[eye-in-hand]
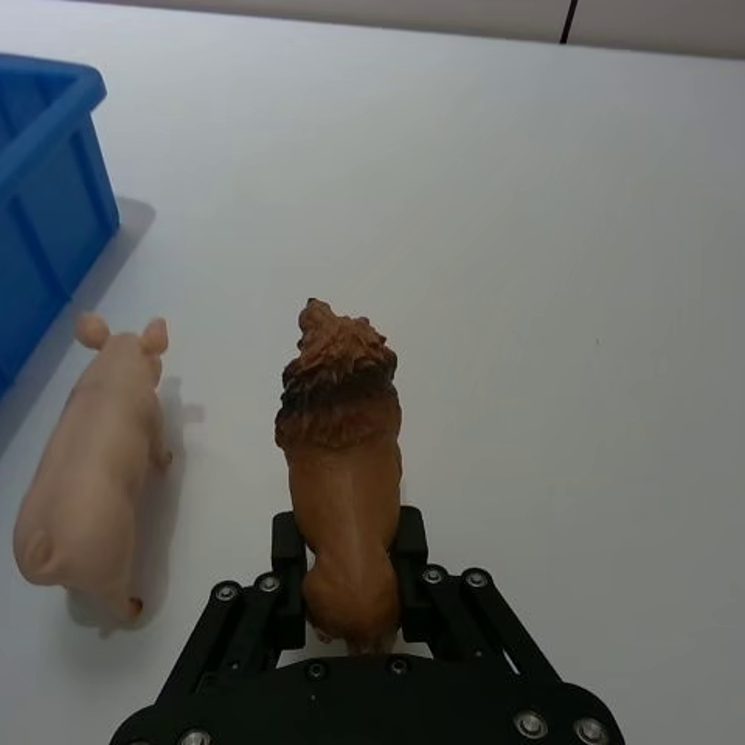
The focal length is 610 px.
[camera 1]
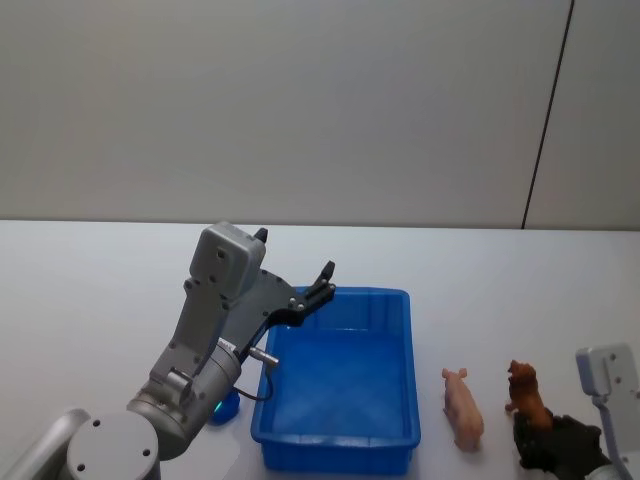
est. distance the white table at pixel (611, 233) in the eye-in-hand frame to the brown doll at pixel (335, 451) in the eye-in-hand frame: 216 millimeters
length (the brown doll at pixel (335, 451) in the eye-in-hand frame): 80 millimeters
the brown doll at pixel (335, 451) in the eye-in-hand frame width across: 29 millimeters
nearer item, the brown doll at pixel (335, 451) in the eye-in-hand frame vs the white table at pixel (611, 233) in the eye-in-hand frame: the brown doll
